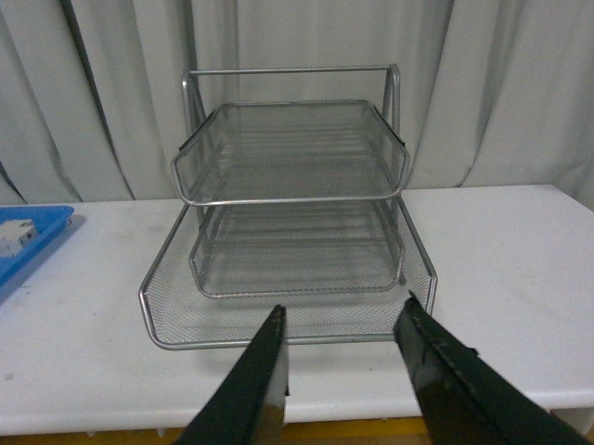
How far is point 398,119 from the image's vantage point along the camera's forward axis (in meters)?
0.55

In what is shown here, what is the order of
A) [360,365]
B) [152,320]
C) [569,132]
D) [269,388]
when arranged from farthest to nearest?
1. [569,132]
2. [360,365]
3. [152,320]
4. [269,388]

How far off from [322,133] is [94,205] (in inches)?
18.81

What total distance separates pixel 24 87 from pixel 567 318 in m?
0.88

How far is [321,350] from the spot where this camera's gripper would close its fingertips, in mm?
336

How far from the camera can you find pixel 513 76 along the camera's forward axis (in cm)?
61.0

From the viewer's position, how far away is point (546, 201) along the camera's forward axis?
0.70 metres

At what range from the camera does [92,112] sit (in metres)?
0.64

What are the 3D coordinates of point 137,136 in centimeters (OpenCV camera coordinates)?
(-28.8, -16.3, 66.5)

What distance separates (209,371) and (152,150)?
0.45 m

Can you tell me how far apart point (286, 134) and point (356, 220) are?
20.5cm

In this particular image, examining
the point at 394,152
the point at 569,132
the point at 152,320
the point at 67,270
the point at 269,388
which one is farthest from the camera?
the point at 569,132

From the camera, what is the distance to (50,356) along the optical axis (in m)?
0.42

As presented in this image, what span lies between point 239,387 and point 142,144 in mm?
687

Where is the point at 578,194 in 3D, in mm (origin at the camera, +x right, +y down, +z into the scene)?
(566, -66, 736)

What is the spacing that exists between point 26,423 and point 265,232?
0.39m

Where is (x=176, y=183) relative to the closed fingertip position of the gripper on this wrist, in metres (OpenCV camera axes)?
(-0.137, -0.070, 0.296)

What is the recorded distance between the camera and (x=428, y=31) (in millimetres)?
599

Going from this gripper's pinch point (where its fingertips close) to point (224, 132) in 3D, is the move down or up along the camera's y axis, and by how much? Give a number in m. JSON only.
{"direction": "up", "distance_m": 0.189}

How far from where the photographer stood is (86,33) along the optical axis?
1.857ft

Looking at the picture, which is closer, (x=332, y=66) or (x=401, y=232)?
(x=401, y=232)

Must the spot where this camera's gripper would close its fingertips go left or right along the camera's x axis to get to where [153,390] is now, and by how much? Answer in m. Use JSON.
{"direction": "left", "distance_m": 0.156}

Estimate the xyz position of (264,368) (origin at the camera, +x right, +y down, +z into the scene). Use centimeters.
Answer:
(-0.6, 2.8, 7.4)

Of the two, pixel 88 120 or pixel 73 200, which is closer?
pixel 88 120

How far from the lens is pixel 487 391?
0.07 m

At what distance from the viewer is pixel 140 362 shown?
0.41 m

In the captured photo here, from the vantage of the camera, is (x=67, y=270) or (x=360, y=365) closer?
(x=360, y=365)
